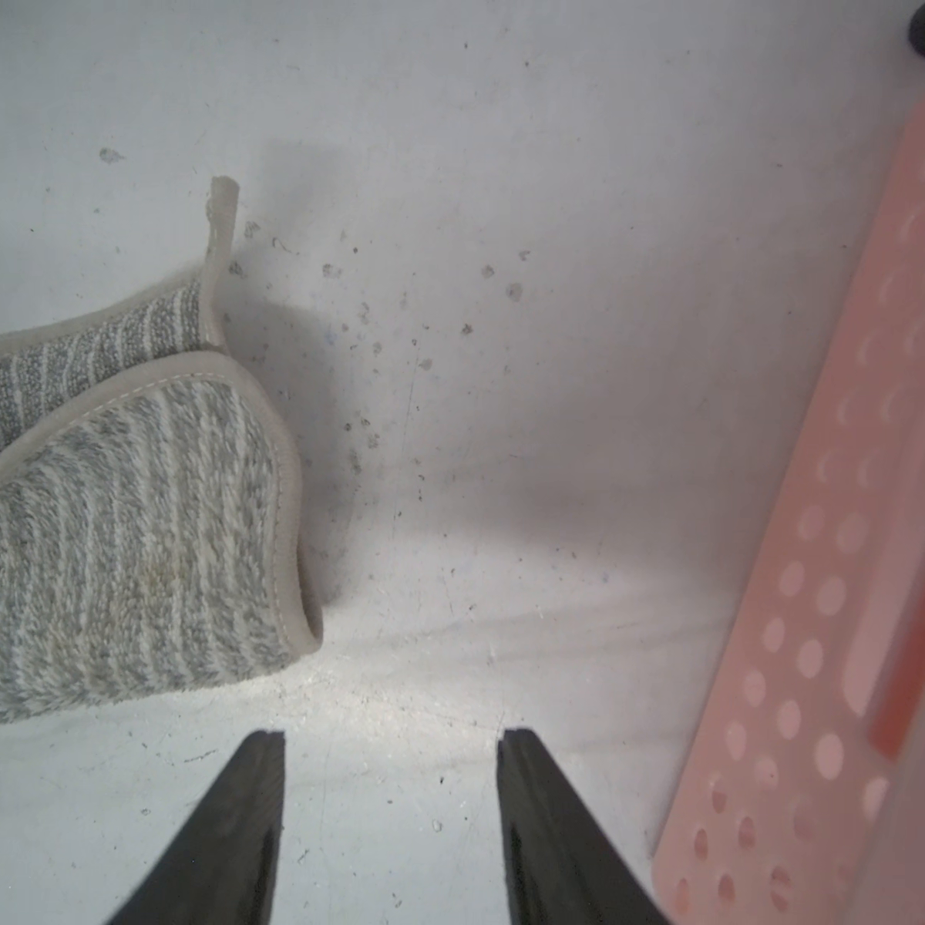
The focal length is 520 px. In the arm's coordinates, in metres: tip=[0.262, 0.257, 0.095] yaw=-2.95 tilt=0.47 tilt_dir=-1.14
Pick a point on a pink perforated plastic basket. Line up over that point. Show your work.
Pink perforated plastic basket: pixel (917, 772)
Where the gripper would land: (429, 623)
Offset right in the image ~ 0.087 m
Offset up in the image ~ 0.002 m
Image right, in the arm's axes = (cos(yaw), sin(yaw)) = (cos(-2.95), sin(-2.95)) = (-0.982, -0.190)
Image up, in the arm's axes = (-sin(yaw), cos(yaw)) = (0.190, -0.982)
Move = offset right * image right + offset up * image up = 0.087 * (-0.982, -0.190) + 0.002 * (0.190, -0.982) = (-0.085, -0.018) m
Goal = tip + move = (0.262, 0.257) + (-0.085, -0.018) = (0.177, 0.239) m
Distance to move = sqrt((-0.085)**2 + (-0.018)**2) = 0.087 m
Already lined up (within 0.02 m)? 0.087 >= 0.02, so no
